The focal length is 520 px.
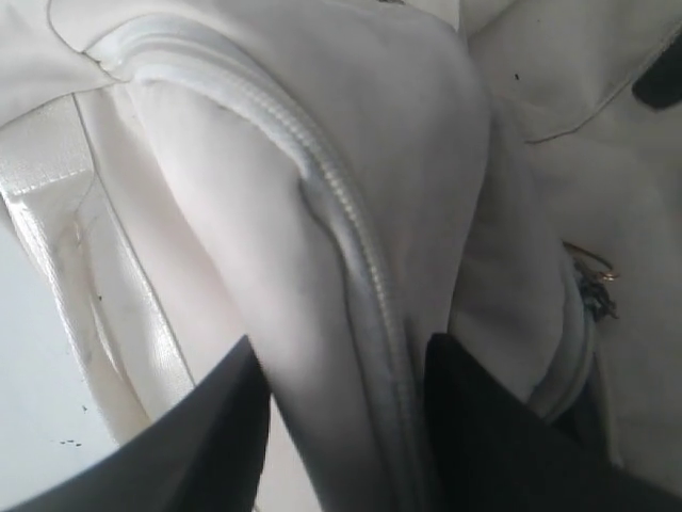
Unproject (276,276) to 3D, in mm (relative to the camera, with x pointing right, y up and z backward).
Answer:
(-12, -8, -100)

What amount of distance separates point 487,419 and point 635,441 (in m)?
0.229

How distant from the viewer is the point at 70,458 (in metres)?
0.257

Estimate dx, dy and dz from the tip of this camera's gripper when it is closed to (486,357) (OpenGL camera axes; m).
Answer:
(0.056, -0.017, -0.088)

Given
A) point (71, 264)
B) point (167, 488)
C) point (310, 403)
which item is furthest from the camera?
point (71, 264)

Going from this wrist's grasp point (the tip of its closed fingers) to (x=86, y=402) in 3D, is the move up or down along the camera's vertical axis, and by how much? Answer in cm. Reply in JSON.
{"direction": "down", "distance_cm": 5.1}

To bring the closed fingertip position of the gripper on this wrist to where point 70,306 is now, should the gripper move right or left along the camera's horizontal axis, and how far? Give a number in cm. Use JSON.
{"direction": "left", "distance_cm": 11.3}

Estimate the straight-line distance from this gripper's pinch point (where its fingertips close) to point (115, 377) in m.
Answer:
0.152

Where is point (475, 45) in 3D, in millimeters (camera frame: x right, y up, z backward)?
(69, 95, -268)

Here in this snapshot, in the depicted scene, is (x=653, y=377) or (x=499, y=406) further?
(x=653, y=377)

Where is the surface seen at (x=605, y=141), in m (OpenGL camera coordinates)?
(0.135, 0.046, -0.269)

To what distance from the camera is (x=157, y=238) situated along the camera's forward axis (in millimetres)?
224

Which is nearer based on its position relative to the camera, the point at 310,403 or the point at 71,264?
the point at 310,403

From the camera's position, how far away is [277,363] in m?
0.101

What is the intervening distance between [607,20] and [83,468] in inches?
13.45

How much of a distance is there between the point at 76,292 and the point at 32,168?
55mm

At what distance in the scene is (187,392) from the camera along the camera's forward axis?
230 millimetres

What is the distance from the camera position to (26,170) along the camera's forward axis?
0.721 ft

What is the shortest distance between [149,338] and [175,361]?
1.5cm

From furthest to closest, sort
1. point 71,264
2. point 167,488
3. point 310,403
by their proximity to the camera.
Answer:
point 71,264, point 310,403, point 167,488

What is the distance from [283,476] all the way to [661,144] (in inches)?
9.77

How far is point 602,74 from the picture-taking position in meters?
0.270

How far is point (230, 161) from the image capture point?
0.343ft

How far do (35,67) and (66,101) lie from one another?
1.7cm

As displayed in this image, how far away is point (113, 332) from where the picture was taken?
229 millimetres

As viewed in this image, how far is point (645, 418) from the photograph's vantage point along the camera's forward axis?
10.31 inches
